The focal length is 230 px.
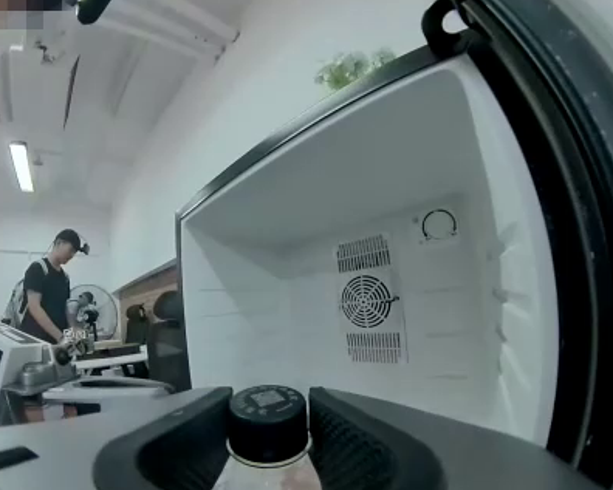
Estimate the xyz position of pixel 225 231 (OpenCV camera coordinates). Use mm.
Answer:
(-129, -24, 360)

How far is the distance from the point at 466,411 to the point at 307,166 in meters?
0.381

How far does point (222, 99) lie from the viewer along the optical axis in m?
1.345

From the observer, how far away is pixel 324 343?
1.322ft

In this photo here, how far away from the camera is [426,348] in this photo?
304mm

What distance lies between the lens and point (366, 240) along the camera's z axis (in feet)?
1.249

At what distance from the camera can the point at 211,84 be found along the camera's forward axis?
58.15 inches

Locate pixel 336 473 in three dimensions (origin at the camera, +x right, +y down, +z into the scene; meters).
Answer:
(0.014, 0.085, 0.064)

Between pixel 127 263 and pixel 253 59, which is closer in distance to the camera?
pixel 253 59

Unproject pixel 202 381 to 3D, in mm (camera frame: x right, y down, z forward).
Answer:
(-153, 203, 290)

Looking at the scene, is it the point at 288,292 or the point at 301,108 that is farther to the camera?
the point at 301,108

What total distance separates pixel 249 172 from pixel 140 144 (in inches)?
129.98

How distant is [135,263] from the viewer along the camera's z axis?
2.208 m

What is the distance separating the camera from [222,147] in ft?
4.209

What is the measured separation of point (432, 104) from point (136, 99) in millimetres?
2903

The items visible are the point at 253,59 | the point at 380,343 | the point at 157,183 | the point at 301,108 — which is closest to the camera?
the point at 380,343

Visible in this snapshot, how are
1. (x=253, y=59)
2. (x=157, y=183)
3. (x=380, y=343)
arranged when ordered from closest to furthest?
(x=380, y=343), (x=253, y=59), (x=157, y=183)

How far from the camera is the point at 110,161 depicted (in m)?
2.580

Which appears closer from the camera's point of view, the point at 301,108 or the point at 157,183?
the point at 301,108

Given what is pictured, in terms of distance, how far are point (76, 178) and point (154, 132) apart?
75.30 inches

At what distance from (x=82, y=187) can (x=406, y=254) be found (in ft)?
15.466

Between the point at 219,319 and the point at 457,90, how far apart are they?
38.9 cm

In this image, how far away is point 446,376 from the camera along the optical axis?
27.9 cm
